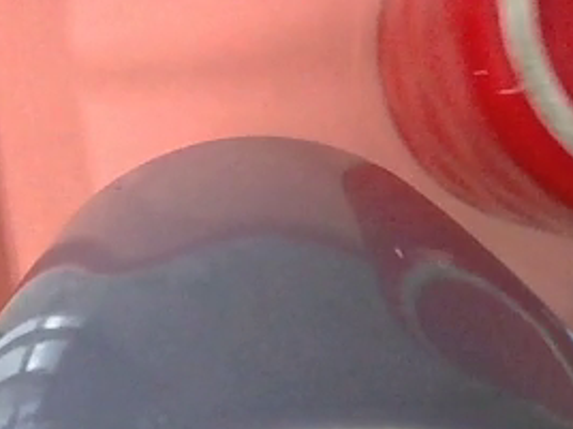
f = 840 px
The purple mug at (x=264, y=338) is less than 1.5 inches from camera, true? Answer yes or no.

No.

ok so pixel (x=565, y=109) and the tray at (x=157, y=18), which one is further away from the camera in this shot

The tray at (x=157, y=18).

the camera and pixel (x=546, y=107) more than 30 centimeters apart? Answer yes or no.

No.

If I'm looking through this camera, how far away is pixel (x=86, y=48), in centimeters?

Roughly 20.5 centimeters.

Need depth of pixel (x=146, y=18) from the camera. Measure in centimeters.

Roughly 20.5 centimeters.

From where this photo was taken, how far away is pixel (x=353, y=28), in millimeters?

Roughly 205 millimeters.

